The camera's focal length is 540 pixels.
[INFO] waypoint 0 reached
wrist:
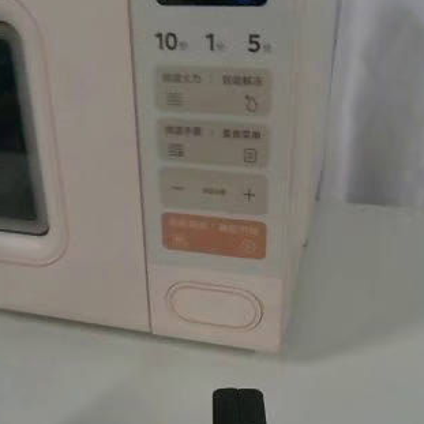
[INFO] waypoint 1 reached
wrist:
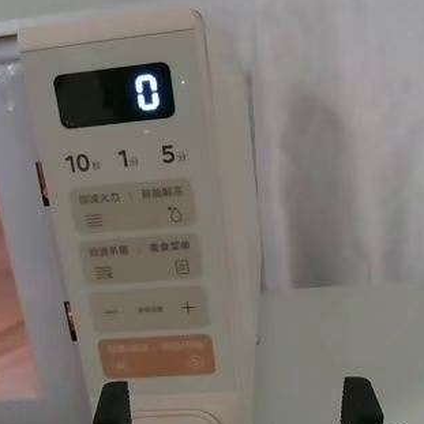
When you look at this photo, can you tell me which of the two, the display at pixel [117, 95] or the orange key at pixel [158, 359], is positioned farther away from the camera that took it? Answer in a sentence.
That would be the orange key.
